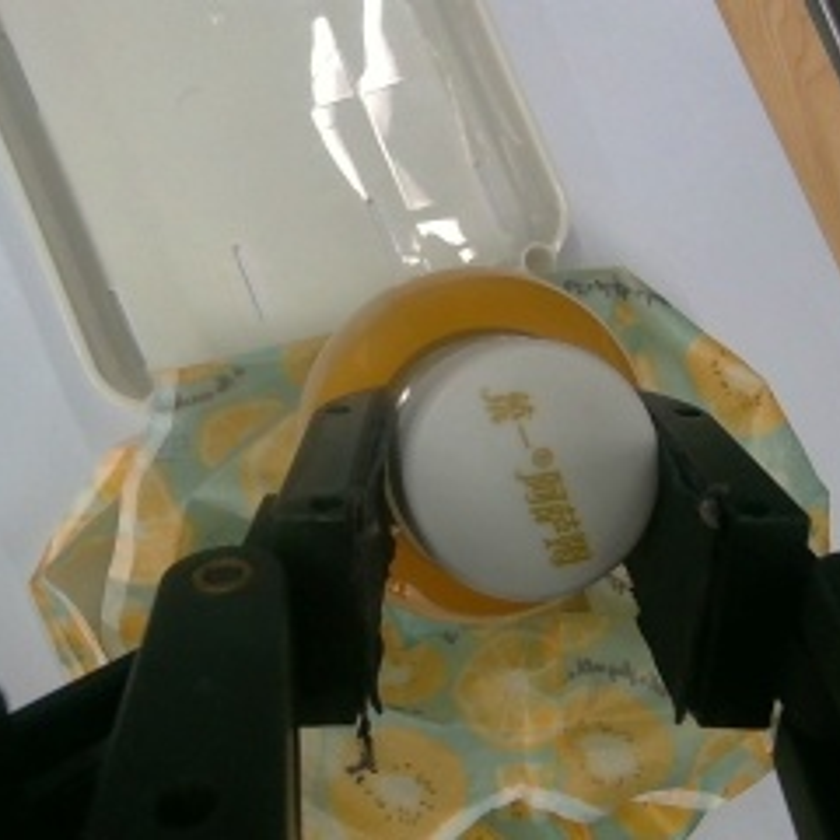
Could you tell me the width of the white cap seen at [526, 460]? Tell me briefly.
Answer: Close to 3.2 centimeters.
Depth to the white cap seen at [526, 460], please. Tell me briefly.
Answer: 9.3 centimeters, roughly.
